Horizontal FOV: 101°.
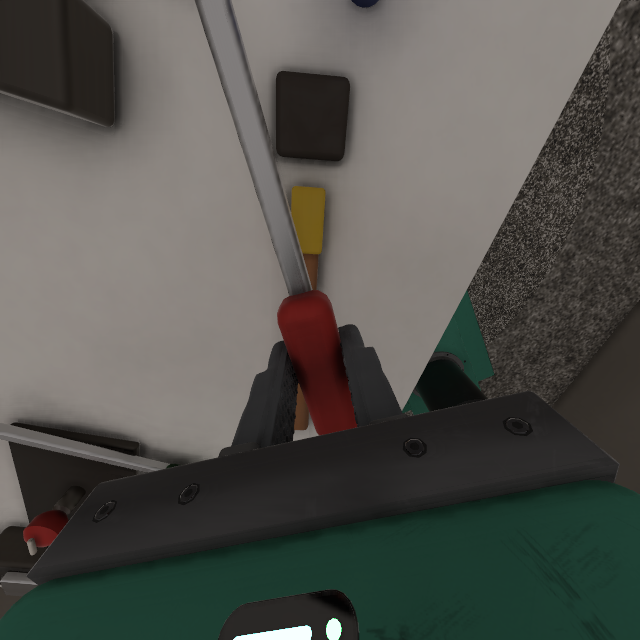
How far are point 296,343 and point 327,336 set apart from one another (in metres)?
0.015

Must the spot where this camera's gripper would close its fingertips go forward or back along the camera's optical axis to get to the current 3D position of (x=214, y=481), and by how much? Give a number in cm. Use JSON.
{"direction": "back", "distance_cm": 9.3}

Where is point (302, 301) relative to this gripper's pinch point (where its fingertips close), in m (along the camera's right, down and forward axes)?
(-0.007, -0.025, -0.031)

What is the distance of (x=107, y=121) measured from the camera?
7.24 inches

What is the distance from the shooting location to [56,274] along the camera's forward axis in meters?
0.237

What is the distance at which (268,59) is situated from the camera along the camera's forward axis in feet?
0.597

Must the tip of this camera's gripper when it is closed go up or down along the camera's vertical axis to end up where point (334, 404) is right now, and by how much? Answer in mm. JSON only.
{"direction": "down", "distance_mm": 29}

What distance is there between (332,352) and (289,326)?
0.081ft

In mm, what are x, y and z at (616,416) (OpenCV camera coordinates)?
(1218, 396, 1072)

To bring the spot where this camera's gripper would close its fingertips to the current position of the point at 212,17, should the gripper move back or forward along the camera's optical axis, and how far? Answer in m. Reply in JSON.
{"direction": "back", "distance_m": 0.062}

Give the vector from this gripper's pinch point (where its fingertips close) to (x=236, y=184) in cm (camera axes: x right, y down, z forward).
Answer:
(-6.7, -12.6, 6.1)

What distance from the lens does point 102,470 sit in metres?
0.325

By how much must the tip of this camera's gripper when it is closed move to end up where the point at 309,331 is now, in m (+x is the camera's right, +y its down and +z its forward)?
(-0.004, -0.011, -0.031)

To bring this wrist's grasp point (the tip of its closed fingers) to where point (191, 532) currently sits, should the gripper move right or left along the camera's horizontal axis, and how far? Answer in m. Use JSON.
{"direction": "left", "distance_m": 0.024}

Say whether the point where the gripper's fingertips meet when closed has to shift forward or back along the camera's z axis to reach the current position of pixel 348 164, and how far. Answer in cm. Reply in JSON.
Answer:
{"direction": "forward", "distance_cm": 5.8}

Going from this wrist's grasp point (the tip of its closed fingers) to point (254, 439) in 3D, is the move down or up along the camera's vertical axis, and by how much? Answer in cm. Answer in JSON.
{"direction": "down", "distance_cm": 2.3}

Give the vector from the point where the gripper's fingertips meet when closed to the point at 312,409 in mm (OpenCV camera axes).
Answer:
(-3, 32, -11)

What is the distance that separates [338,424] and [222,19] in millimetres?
175

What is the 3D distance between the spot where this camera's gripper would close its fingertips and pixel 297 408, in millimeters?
160

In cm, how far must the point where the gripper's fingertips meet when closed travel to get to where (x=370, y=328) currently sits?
13.1
